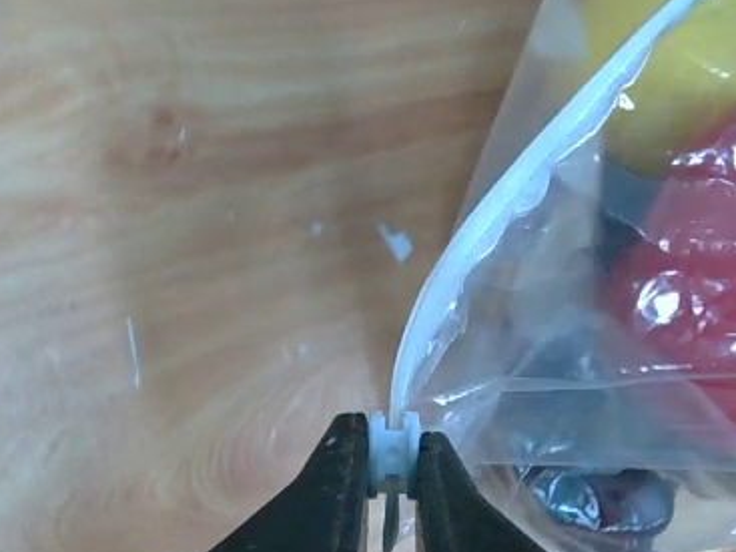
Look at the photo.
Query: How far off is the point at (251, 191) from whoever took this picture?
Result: 25.8cm.
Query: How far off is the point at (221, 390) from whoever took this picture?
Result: 25.3cm.
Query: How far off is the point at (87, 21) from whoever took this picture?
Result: 24.4cm.
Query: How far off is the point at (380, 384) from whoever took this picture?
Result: 27.0cm.
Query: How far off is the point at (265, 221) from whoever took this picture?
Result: 25.9cm.
